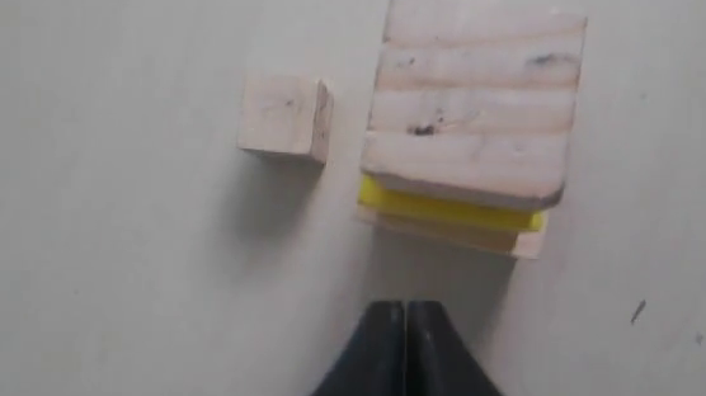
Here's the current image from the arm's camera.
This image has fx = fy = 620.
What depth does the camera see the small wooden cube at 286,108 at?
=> 12 inches
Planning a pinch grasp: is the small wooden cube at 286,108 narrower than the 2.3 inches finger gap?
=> yes
